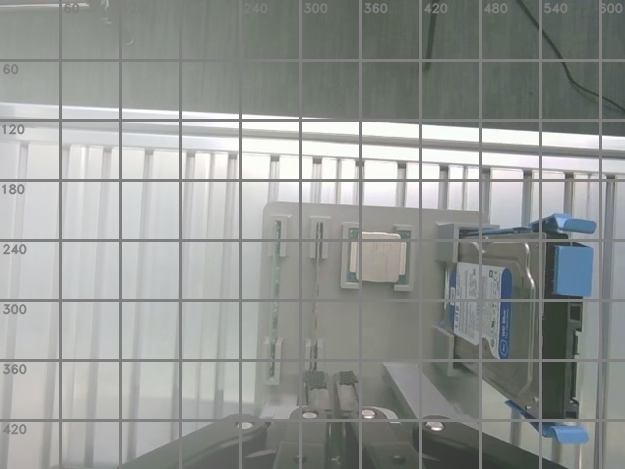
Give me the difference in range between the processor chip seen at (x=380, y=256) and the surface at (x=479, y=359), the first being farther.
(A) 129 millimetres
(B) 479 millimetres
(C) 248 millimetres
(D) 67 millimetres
D
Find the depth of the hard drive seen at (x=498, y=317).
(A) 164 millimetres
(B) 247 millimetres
B
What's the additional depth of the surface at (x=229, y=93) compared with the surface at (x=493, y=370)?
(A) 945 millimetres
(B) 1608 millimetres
A
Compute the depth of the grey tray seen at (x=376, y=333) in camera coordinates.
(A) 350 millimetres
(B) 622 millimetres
A
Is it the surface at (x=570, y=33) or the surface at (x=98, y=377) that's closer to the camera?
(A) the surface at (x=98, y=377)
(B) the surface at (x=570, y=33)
A
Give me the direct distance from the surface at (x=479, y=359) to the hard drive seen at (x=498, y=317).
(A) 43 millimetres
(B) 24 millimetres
A
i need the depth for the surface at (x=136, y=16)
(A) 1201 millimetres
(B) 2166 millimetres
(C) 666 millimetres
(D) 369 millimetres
A
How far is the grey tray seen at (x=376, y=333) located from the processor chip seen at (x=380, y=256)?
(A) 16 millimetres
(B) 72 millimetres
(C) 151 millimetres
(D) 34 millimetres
B
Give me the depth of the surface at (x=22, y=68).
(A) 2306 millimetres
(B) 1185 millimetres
B
